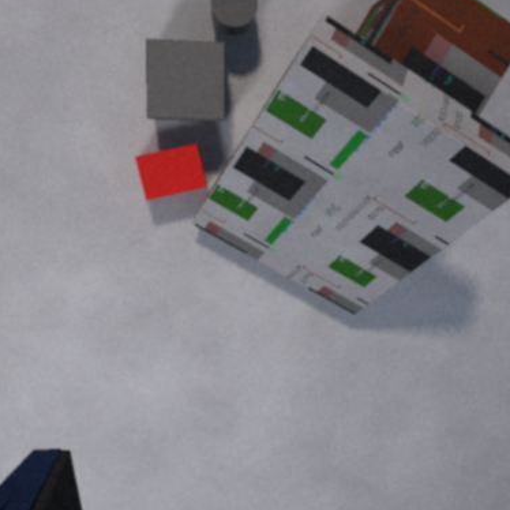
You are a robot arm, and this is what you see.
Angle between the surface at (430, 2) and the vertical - 90°
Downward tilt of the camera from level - 78°
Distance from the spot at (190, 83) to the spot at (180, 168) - 6.0 centimetres
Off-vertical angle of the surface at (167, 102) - 90°
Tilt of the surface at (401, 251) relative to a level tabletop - 46°
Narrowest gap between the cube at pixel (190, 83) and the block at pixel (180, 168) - 1.6 centimetres
